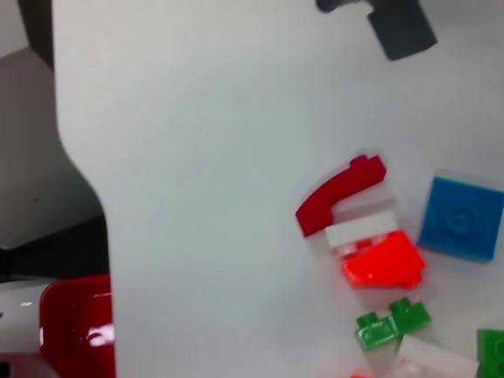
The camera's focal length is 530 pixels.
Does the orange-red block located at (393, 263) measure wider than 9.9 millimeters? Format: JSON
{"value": true}
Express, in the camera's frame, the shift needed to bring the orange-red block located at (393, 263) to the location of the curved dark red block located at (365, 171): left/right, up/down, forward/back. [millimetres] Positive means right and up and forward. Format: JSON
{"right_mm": -10, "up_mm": 42, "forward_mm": 13}
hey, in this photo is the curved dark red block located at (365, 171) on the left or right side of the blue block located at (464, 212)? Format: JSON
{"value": "left"}
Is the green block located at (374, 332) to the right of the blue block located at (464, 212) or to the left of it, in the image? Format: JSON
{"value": "left"}
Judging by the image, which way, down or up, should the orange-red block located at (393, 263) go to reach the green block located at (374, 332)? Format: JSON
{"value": "down"}
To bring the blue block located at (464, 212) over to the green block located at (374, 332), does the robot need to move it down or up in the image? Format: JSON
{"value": "down"}
